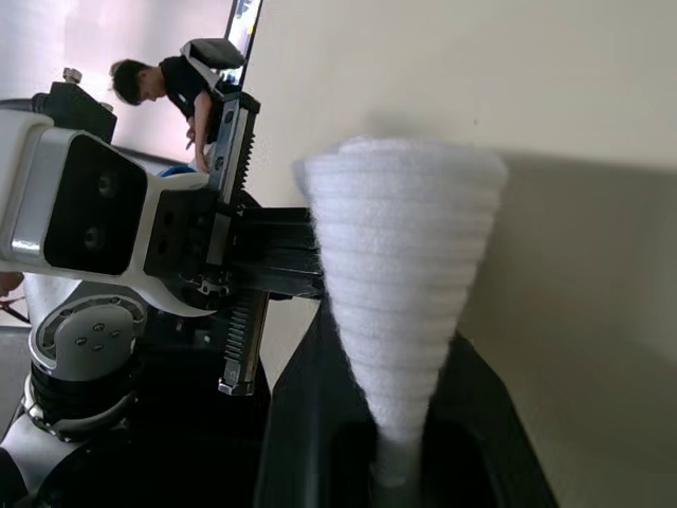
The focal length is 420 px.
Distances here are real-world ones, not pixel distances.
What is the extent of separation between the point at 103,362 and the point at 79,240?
0.539 feet

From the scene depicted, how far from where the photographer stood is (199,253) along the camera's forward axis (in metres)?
0.15

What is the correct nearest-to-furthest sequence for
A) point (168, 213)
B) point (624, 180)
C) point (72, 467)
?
point (624, 180) → point (168, 213) → point (72, 467)

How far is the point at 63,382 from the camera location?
0.843 feet

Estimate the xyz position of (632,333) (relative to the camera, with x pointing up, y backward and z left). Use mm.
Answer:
(-15, -74, -54)

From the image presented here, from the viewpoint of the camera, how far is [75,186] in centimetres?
12.3

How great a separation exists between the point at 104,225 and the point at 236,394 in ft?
0.27

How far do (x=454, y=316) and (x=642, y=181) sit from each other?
49mm

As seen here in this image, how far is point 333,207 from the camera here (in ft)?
0.20

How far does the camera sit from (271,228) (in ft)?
0.49

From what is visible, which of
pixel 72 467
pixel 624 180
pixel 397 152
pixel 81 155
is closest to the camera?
pixel 397 152

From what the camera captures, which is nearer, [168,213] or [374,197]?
[374,197]

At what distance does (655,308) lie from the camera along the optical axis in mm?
71

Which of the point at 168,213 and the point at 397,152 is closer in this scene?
the point at 397,152

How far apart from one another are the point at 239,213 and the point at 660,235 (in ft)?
0.43

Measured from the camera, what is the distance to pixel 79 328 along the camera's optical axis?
232mm

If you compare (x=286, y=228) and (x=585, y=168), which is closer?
(x=585, y=168)

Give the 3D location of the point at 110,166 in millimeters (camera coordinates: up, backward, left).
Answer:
(29, -136, 75)

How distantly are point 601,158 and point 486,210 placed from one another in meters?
0.04

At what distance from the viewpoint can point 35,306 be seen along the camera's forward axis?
220 millimetres

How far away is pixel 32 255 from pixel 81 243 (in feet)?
0.05

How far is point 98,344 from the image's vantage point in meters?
0.25

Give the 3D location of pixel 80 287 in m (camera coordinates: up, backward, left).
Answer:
(-0.018, -0.217, 0.135)
